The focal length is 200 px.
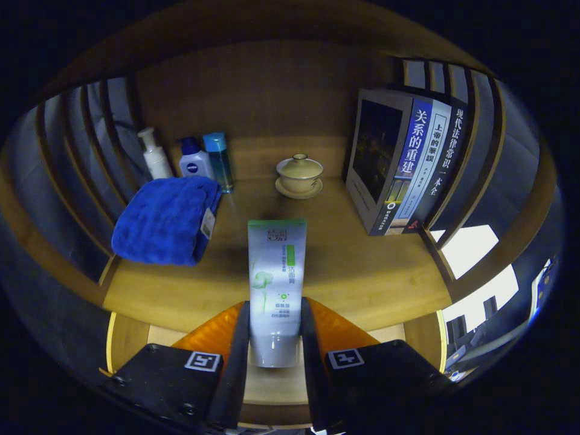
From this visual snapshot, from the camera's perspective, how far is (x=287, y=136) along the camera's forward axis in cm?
37.7

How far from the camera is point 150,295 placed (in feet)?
0.702

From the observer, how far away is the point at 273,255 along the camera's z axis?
0.412 ft

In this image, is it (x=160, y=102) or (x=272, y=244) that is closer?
(x=272, y=244)

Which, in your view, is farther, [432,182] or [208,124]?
[208,124]

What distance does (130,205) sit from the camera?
0.271m

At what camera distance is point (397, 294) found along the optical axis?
22.8cm

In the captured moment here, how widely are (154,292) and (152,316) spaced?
46 mm

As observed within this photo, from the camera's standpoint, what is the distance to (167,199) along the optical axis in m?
0.291

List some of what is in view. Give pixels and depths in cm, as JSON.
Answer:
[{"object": "held tube", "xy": [276, 283], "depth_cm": 12.1}]

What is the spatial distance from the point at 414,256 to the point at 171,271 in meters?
0.389

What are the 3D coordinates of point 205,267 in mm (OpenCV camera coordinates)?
(-124, 83, 262)

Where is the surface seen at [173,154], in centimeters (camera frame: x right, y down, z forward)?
(-26.1, -17.0, 37.3)

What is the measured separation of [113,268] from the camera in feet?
0.750

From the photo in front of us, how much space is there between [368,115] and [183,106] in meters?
0.348

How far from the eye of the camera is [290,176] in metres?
0.342

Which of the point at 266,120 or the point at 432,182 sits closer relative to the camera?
the point at 432,182

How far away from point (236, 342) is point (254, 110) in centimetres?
40.3
